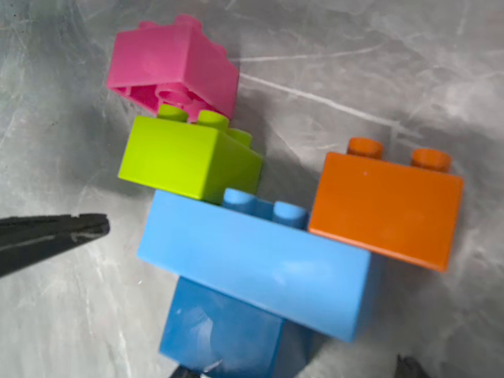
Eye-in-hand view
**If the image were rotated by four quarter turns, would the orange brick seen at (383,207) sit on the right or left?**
right

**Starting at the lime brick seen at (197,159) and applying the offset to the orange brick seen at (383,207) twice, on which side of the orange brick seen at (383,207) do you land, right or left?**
right

